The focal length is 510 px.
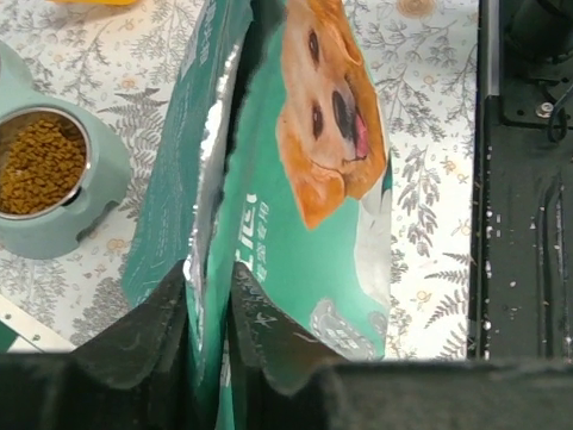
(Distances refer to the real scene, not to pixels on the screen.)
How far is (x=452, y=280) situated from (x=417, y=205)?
0.074m

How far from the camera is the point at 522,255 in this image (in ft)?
1.556

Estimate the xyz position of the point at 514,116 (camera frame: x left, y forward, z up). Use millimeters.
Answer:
(-212, 512, 94)

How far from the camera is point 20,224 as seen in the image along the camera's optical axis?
0.432 meters

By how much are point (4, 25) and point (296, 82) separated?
534 mm

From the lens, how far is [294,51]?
20.4 cm

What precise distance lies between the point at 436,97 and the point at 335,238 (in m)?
0.338

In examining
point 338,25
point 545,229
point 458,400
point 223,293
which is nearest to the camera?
point 458,400

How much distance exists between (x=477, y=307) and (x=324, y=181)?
0.288m

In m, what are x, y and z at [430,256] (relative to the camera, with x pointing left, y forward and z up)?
(-0.125, 0.475, -0.037)

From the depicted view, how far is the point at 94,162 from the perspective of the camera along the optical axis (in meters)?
0.455

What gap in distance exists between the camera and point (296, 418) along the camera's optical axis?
0.046 metres

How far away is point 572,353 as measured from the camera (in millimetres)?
445

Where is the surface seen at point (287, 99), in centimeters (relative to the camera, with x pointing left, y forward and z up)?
(0.0, 19.6, 4.4)

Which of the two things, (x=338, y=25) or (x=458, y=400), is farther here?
(x=338, y=25)

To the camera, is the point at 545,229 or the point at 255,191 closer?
the point at 255,191

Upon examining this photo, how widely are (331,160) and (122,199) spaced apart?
31.6cm

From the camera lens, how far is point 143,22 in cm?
56.9

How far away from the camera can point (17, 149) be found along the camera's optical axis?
0.482 metres

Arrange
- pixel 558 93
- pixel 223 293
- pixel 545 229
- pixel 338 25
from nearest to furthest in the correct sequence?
1. pixel 223 293
2. pixel 338 25
3. pixel 545 229
4. pixel 558 93

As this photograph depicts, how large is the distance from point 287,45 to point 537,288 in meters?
0.362

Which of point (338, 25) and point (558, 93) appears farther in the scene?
point (558, 93)

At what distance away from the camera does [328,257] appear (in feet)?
0.779
